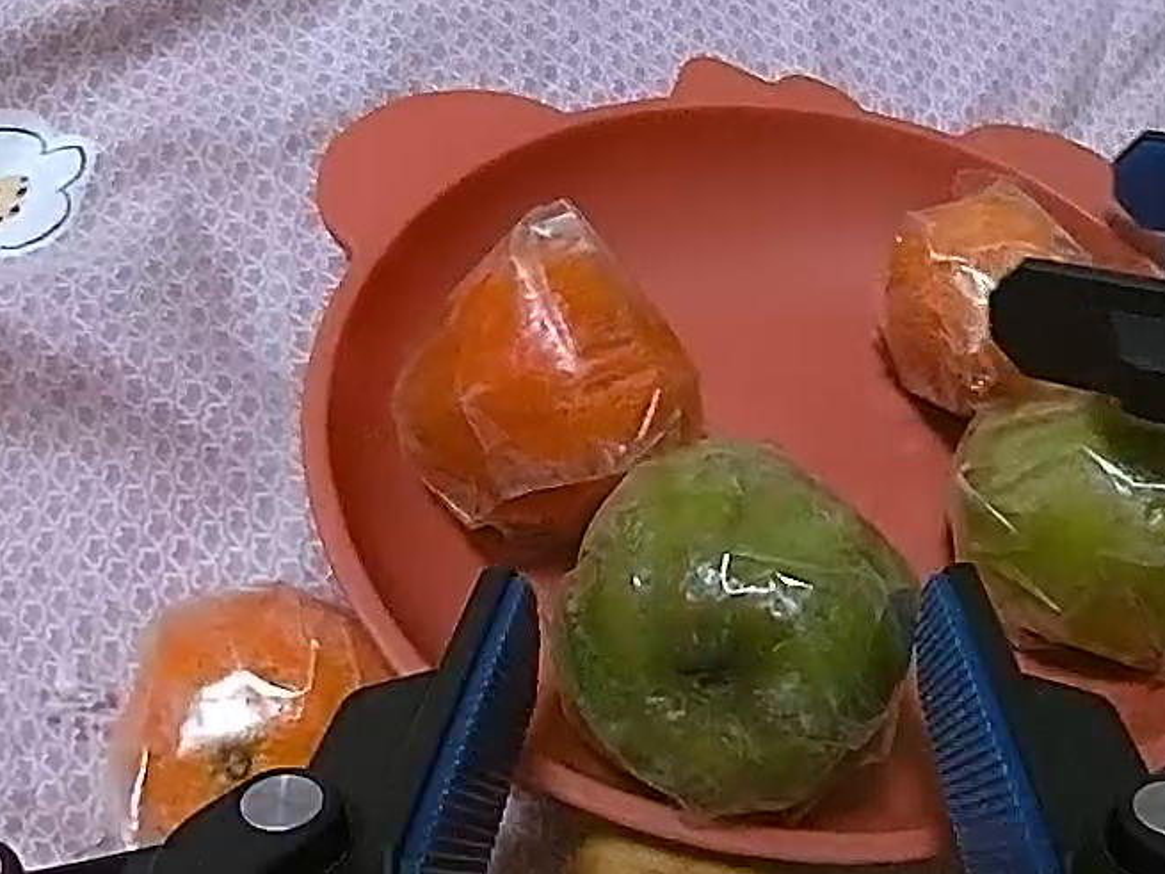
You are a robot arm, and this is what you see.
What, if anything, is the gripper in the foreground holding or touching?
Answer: A green fruit in clear wrapping lies between the open jaws, although it does not appear to be firmly gripped.
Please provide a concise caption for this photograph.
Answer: Wrapped fruit and robotic grippers
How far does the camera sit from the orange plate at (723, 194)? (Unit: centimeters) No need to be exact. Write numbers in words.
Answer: nineteen centimetres
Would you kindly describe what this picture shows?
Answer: Green and orange fruits in clear plastic wrapping rest on and beside a reddish-orange plate on a pale patterned cloth, with black and blue gripper jaws in the foreground and part of another dark device at the right.
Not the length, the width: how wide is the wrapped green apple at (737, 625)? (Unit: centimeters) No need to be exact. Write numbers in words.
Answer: four centimetres
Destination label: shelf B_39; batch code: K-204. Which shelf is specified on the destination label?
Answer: Shelf B_39
